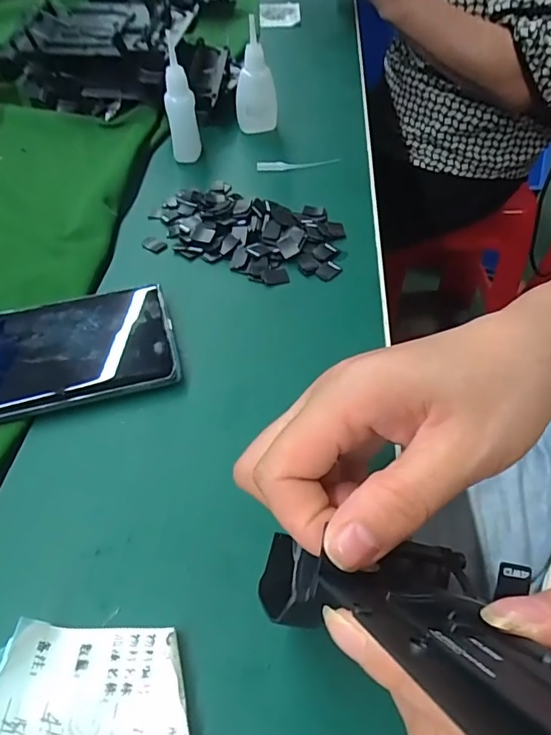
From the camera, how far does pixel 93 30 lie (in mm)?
426

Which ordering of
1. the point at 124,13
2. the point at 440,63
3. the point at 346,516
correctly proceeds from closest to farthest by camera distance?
the point at 346,516, the point at 124,13, the point at 440,63

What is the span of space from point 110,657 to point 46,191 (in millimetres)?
317

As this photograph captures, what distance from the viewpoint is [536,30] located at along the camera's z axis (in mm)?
528

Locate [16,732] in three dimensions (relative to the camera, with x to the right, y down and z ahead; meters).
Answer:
(-0.081, 0.114, 0.154)

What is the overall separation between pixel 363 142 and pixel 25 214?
27.5cm

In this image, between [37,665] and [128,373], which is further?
[128,373]

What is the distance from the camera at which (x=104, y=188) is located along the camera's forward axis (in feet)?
1.143

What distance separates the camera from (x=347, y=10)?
2.181ft

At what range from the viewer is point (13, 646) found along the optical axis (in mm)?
164

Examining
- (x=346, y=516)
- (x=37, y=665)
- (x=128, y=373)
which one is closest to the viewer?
(x=346, y=516)

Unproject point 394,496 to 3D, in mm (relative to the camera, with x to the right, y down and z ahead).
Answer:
(32, 35, 132)

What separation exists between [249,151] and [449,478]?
1.176ft

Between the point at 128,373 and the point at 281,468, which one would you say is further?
the point at 128,373

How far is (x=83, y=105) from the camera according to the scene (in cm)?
45.5

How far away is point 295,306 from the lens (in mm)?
289

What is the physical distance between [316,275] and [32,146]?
28.1 centimetres

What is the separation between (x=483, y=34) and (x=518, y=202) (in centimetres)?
33.3

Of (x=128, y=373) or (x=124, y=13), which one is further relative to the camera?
(x=124, y=13)

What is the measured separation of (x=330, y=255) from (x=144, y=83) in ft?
0.817

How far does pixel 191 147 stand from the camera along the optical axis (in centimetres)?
39.4

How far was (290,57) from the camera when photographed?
0.554 metres

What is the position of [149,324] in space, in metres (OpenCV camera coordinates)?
(-0.067, -0.023, 0.260)
